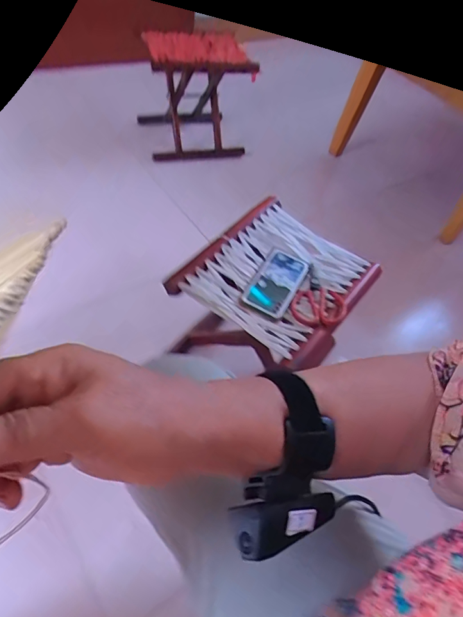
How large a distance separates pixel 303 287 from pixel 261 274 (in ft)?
0.263

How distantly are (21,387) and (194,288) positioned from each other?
527 millimetres

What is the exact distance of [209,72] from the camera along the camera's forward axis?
137.5cm

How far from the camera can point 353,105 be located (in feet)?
5.597

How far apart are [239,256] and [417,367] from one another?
20.34 inches

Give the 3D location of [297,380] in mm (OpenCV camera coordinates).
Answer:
(42, 46, 271)

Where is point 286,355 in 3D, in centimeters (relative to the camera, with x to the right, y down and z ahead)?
(8.5, 7.2, 65.0)

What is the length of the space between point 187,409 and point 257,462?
0.061m

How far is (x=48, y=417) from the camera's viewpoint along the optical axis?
18.5 centimetres

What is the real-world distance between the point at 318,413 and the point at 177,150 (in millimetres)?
1323

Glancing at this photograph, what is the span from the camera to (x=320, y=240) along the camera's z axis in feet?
2.819

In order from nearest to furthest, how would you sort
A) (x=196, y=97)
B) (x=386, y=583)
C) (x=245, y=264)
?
(x=386, y=583) < (x=245, y=264) < (x=196, y=97)

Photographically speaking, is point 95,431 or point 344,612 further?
point 344,612

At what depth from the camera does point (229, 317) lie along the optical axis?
2.284ft

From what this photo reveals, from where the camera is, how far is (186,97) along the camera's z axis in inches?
59.60

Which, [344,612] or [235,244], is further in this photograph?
[235,244]

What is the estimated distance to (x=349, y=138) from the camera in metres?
1.912

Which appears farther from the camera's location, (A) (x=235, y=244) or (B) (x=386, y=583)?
(A) (x=235, y=244)

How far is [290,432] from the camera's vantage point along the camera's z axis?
0.816 feet

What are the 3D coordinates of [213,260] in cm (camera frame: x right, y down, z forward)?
(-3.2, -8.7, 76.5)

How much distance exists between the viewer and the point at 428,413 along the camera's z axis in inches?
11.10

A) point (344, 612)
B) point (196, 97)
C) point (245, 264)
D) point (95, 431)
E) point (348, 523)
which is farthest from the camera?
point (196, 97)

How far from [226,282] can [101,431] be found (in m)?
0.575
